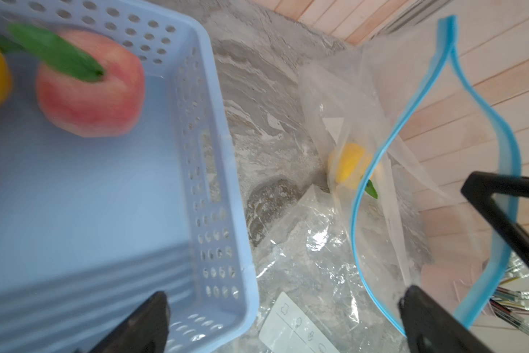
Which side edge of the image, right or left, would the leaf at [40, 41] reach first if pushed sideways along the shortest route out? -> Left.
If y coordinates were measured upward from the bottom edge of the photo, which of the leaf at [40, 41] or the peach at [93, 109] would have the smaller y? -> The peach.
